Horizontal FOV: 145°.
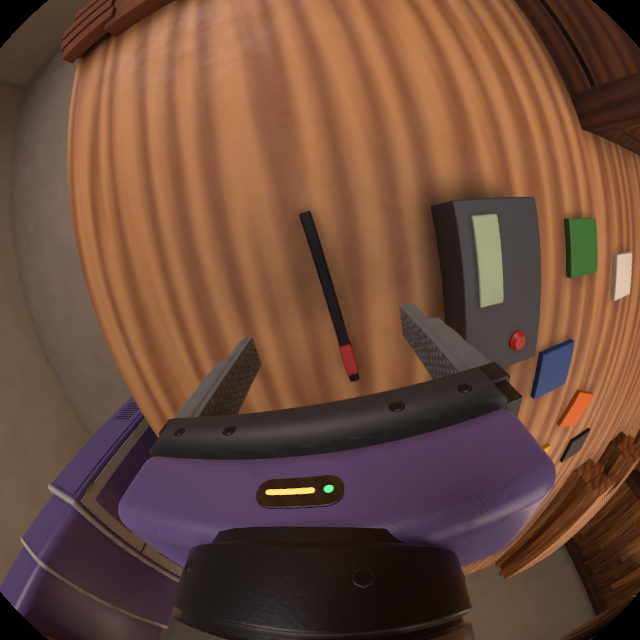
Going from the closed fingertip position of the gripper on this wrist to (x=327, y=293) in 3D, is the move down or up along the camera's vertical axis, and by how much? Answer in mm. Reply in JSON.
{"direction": "up", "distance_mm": 37}

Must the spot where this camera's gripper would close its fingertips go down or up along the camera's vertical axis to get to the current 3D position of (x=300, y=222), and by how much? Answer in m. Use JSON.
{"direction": "up", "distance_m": 0.104}

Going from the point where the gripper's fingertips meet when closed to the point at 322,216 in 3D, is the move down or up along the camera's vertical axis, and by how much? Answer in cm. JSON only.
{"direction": "up", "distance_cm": 10.9}

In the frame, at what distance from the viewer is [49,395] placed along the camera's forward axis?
122.2cm

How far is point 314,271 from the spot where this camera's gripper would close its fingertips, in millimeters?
81

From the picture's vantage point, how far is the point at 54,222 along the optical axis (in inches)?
36.78

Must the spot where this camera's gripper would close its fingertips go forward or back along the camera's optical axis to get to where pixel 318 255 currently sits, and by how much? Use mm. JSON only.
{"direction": "forward", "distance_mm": 39}

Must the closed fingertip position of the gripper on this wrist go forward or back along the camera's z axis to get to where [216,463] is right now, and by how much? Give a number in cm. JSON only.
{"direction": "back", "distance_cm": 12.9}

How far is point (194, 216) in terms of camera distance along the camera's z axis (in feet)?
0.734

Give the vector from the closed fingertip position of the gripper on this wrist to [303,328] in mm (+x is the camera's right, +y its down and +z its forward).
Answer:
(-22, -4, 74)

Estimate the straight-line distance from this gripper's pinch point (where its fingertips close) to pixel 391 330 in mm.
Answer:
100

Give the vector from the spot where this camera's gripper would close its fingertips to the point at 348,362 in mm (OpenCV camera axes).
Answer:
(24, 31, 71)

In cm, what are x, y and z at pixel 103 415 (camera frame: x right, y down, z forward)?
(-177.1, 78.1, 142.9)

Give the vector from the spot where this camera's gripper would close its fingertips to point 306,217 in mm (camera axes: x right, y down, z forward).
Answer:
(-18, -104, 28)

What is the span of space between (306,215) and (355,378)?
0.172 m

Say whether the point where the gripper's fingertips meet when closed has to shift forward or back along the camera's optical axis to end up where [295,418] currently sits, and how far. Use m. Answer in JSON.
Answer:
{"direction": "back", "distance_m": 0.115}

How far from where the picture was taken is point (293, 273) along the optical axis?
24.1cm

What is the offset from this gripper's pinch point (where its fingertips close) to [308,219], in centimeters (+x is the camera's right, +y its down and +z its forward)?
(-1.6, -10.2, 2.9)
